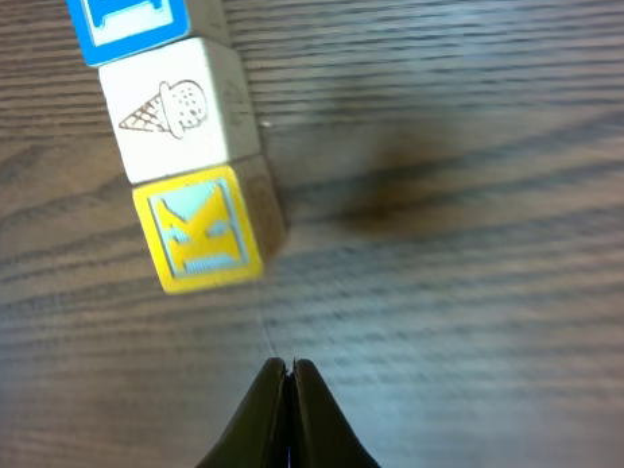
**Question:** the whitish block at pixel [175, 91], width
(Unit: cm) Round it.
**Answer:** Close to 4 cm.

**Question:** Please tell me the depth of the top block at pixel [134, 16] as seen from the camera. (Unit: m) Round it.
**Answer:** Depth: 0.11 m.

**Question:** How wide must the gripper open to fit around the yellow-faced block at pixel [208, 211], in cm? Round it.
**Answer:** About 4 cm, judging by the image.

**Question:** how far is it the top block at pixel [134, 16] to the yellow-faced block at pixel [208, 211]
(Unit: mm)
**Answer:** approx 51 mm

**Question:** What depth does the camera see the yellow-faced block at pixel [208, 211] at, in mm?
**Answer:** Somewhere near 115 mm.

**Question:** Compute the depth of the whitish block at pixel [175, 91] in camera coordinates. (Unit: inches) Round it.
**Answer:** I'd estimate 4 in.

